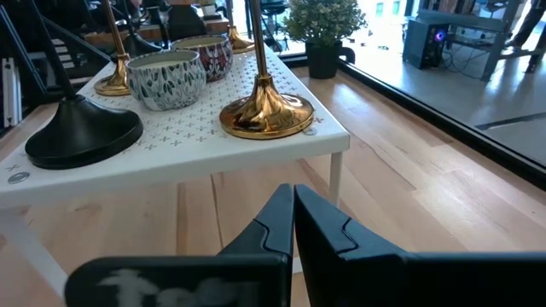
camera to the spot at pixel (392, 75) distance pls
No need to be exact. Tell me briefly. That's 315 cm.
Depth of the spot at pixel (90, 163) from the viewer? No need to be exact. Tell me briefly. I'd say 16 cm.
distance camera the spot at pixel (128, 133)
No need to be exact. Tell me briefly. It's about 17 cm away.
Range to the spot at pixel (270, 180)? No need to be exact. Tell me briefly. I'd estimate 36 cm.
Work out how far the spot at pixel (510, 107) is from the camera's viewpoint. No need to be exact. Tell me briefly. Approximately 233 cm.
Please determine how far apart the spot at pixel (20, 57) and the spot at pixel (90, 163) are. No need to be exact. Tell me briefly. It comes to 67 cm.
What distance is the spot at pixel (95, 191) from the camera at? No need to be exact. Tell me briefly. Roughly 15 cm from the viewpoint.
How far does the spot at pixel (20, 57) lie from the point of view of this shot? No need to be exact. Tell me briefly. About 60 cm from the camera.
